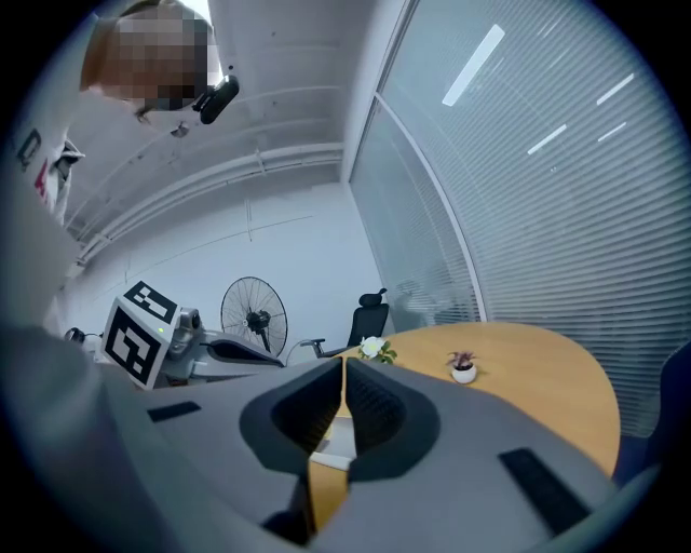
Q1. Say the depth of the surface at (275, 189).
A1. 201.1cm

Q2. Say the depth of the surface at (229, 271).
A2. 172.1cm

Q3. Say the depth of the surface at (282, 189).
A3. 202.4cm

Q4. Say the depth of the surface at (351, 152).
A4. 156.2cm

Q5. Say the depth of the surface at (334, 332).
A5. 175.4cm

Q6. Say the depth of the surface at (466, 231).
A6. 66.3cm

